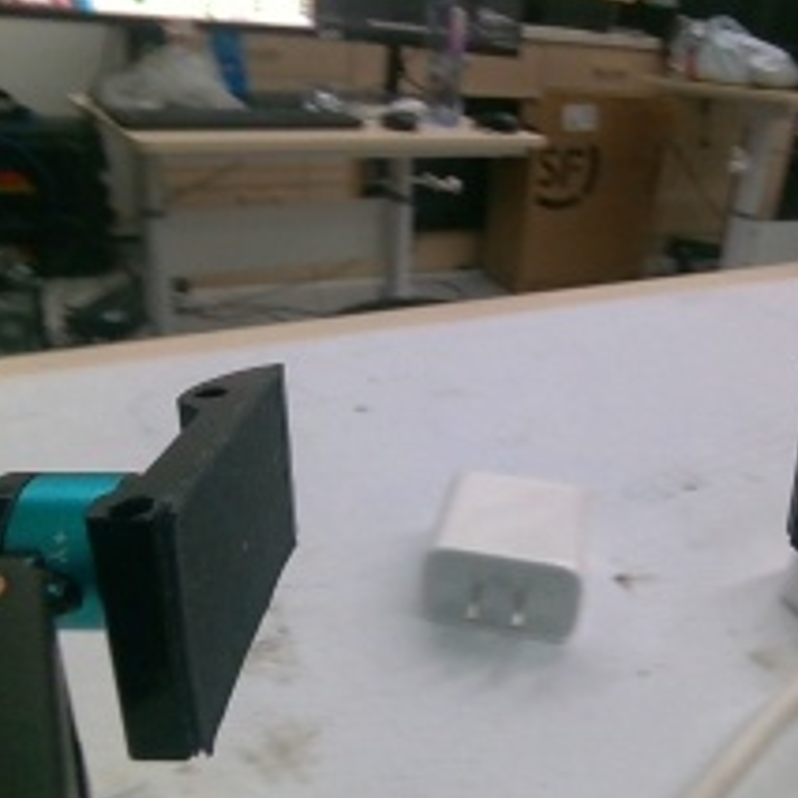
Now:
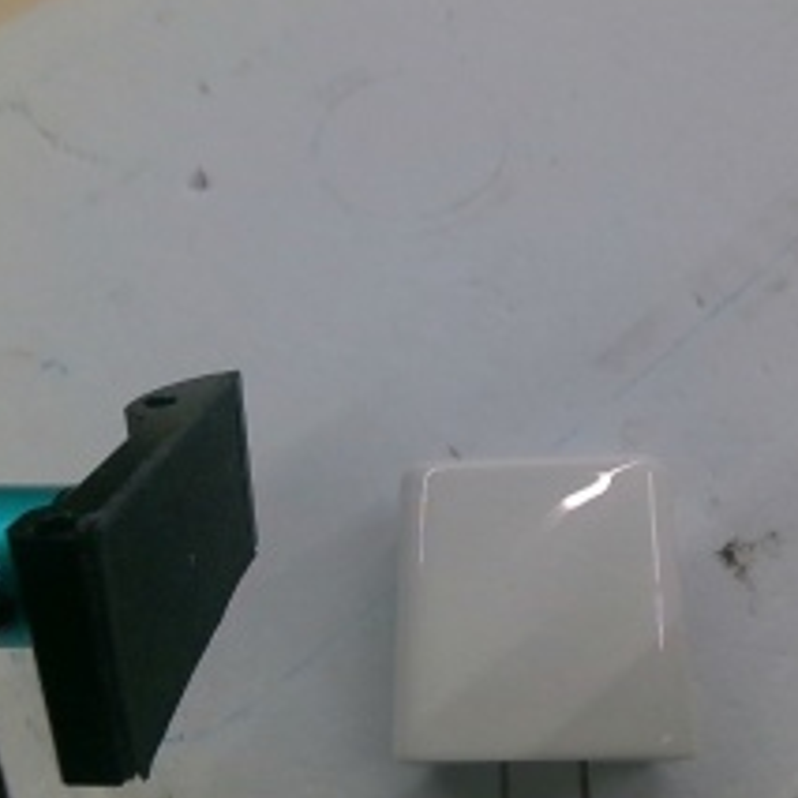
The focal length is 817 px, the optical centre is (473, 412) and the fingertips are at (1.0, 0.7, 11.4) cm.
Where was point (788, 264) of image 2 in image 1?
[676, 489]
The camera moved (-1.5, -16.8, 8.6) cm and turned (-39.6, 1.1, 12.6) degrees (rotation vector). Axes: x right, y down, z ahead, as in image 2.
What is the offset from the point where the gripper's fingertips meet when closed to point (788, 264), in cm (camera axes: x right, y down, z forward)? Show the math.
Same point in image 1: (676, 489)
Lens distortion: small
Without the rotation = (676, 489) rotated by (39.6, -1.1, -12.6) degrees = (644, -199)
Shift in y = -199 - 264 = -463 px
Pixels from centre = -199 - 412 = -611 px
Depth = (focal length * move down - pixels from centre * move ahead) / shift = (817 * (-16.8) - (-611) * 8.6) / (-463) = (-13725.6 - (-5254.6)) / (-463) = -8471 / (-463) = 18.3 cm
Right of the camera = (x - centre x) * depth / focal length = (788 - 473) * 18.3 / 817 = 7.1 cm
Down from the camera = (y - centre y) * depth / focal length = (264 - 412) * 18.3 / 817 = -3.3 cm
From the fingertips = (right, down, depth) - fingertips = (7.1, -3.3, 18.3) - (1.0, 0.7, 11.4) = (6.1, -4.0, 6.9) cm
Between the fingers? no
